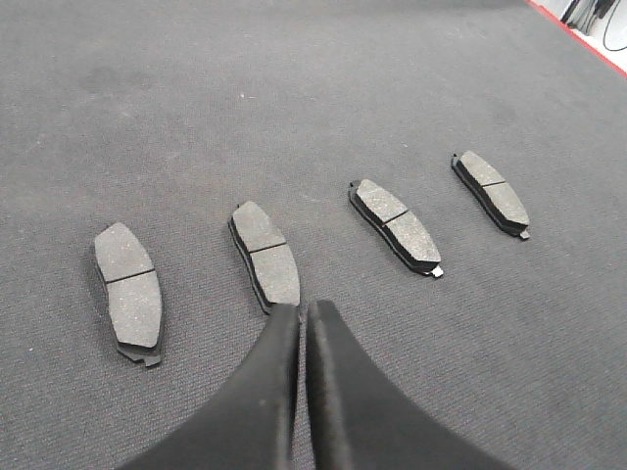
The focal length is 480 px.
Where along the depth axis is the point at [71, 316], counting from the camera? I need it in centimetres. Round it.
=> Around 31cm.
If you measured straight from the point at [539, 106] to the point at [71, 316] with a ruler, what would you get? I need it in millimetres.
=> Around 581mm.
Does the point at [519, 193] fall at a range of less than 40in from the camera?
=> Yes.
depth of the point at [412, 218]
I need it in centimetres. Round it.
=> Around 42cm.
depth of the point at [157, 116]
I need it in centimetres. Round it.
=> Around 46cm.
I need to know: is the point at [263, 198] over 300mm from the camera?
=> Yes.
